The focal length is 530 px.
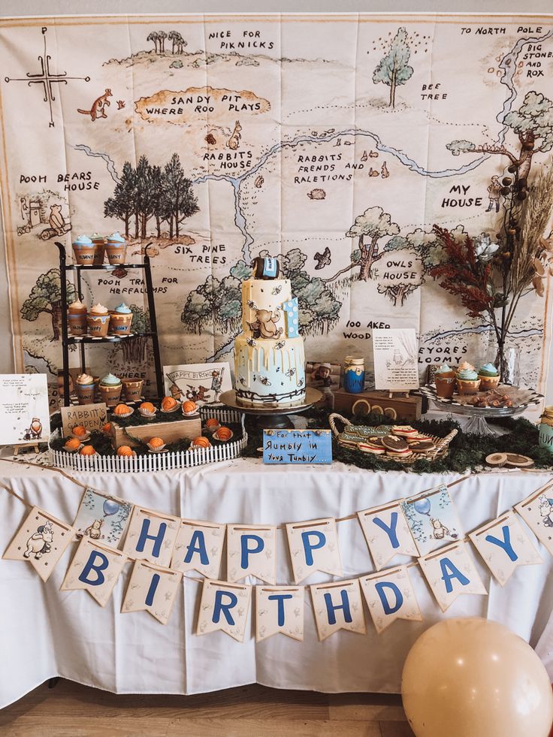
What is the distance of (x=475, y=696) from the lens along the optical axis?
128 centimetres

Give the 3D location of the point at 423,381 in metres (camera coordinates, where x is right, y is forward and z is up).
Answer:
(0.60, 2.15, -0.05)

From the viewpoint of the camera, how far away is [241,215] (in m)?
2.03

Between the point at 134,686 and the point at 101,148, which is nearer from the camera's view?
the point at 134,686

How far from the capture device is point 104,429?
1751mm

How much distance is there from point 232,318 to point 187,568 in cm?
97

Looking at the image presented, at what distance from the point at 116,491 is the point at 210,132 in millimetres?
1328

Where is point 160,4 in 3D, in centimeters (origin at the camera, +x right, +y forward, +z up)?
(-42, 189, 130)

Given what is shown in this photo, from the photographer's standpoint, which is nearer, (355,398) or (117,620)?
(117,620)

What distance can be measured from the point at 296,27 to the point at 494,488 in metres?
1.69

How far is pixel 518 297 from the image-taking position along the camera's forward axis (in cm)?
200

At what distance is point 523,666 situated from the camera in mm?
1321

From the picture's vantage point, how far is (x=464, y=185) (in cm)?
198

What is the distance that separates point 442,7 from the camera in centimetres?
187

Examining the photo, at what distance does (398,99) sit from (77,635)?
211 cm

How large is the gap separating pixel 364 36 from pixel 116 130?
962 millimetres

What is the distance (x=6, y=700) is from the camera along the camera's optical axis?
1590 millimetres

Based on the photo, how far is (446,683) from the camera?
4.33 feet

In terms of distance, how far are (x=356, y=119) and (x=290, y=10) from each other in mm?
437

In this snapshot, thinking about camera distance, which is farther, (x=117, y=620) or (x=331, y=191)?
(x=331, y=191)

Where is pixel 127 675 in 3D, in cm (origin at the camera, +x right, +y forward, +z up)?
(-46, 165, -96)
